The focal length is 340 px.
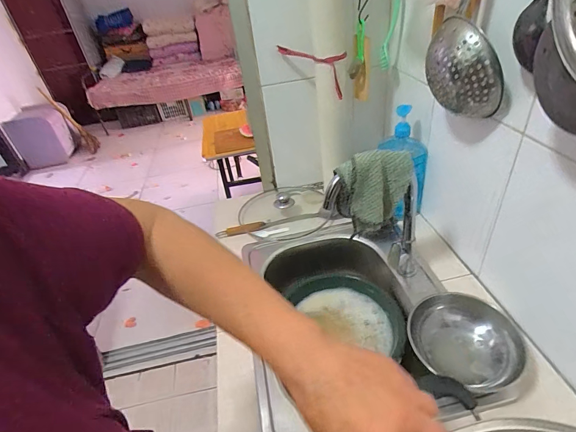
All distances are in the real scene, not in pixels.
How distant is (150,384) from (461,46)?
4.970 ft

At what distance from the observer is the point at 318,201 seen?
0.981 m

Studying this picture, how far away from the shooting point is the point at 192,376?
1391mm

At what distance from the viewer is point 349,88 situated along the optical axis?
89.0cm

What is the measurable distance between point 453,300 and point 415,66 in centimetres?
62.3

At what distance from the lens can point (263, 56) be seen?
0.856 metres

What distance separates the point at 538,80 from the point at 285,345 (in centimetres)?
41.2

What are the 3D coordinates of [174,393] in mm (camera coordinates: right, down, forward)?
(-450, 704, 1343)

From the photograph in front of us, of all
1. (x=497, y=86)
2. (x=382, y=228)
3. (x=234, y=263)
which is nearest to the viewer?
(x=234, y=263)

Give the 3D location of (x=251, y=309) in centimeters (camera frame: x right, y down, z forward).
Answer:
(-3.1, 7.9, 28.7)

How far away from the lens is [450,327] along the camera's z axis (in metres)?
0.593

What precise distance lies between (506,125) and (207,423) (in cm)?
131.6

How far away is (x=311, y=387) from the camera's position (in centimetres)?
26.1

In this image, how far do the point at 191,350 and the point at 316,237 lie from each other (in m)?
0.933

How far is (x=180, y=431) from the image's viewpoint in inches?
48.46

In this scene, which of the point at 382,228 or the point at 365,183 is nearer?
the point at 365,183

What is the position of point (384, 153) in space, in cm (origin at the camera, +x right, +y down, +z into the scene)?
(15.6, -10.2, 55.2)

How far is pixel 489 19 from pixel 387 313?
601 mm

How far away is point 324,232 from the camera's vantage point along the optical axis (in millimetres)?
879

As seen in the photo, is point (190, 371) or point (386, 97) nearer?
point (386, 97)

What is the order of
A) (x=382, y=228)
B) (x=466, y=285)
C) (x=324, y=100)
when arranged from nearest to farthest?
(x=466, y=285) < (x=382, y=228) < (x=324, y=100)

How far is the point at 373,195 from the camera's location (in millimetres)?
570

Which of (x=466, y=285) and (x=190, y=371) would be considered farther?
(x=190, y=371)
